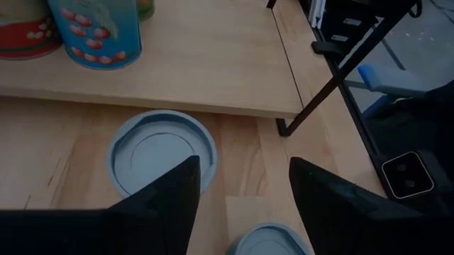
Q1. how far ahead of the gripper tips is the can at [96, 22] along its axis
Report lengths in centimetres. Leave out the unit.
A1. 8.9

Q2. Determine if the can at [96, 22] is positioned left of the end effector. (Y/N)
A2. Y

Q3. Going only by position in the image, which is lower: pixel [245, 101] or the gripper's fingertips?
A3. the gripper's fingertips

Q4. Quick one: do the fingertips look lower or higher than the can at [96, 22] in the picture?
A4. lower

